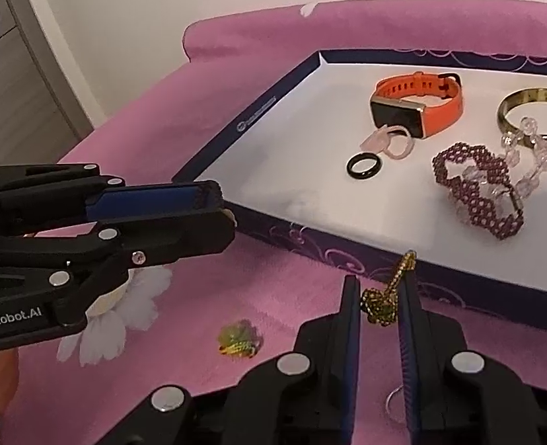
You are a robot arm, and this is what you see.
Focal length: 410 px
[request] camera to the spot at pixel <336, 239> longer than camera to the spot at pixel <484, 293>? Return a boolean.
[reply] True
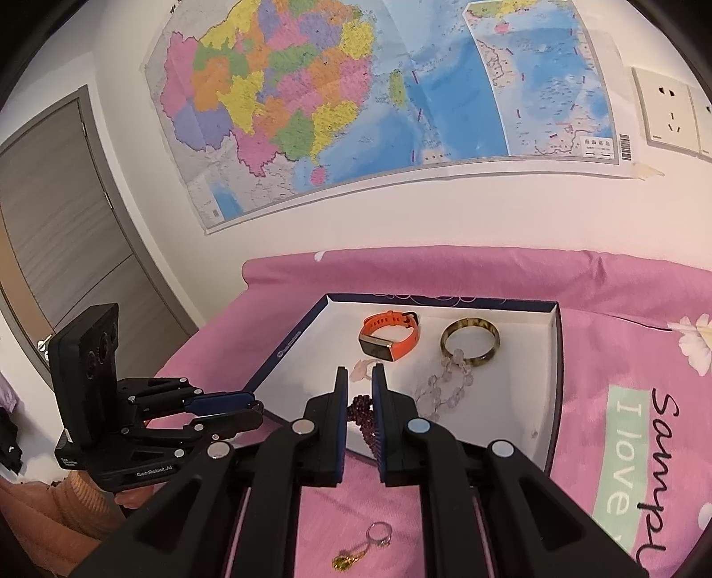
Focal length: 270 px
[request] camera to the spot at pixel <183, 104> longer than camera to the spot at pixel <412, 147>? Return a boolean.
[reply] True
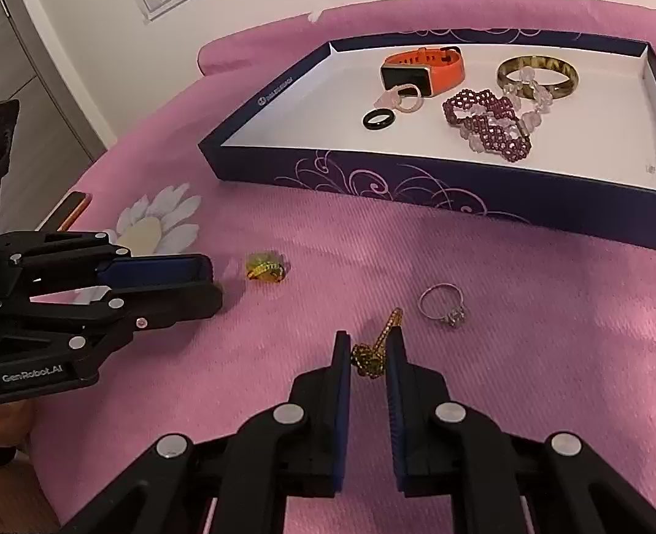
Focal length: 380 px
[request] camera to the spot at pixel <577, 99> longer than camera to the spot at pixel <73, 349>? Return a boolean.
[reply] True
